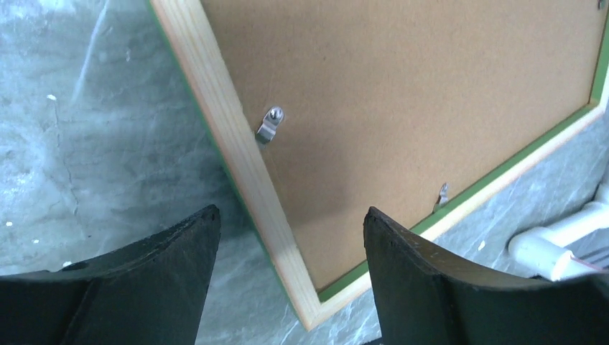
Camera-to-point at (376,273) range? No need to be exact.
Answer: roughly 5 inches
I want to know how far the point at (376,273) is from the point at (452,249). No need to be exact.
Answer: roughly 8 inches
depth from camera for the point at (452,249)
No need to be exact.
Answer: roughly 11 inches
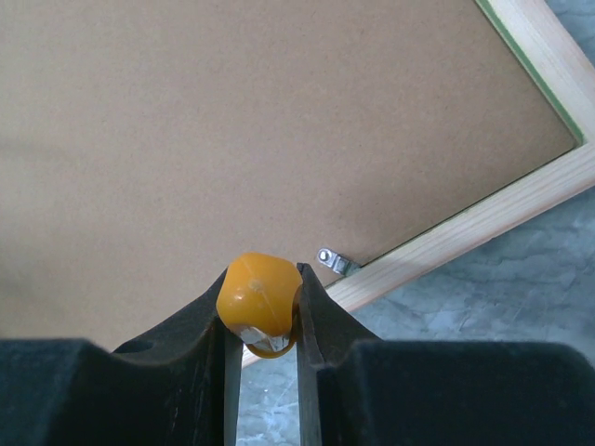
Camera-to-point at (490,150) range? No need to be exact.
Answer: roughly 7 inches
I want to know how far the point at (310,336) is from the point at (303,177). No need to be exact.
Answer: roughly 5 inches
depth from camera for the point at (102,80)
No need to be exact.
Answer: roughly 10 inches
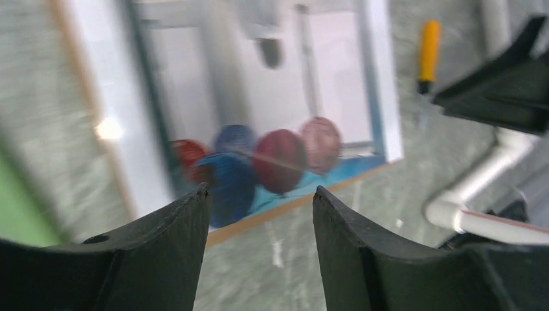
Camera-to-point at (424,219) range? No need to be exact.
Answer: roughly 15 inches
I want to know how far the point at (68,144) is from the point at (513,32). No need to be exact.
Answer: roughly 24 inches
depth from camera for the point at (177,153)
No need to be exact.
Answer: roughly 9 inches
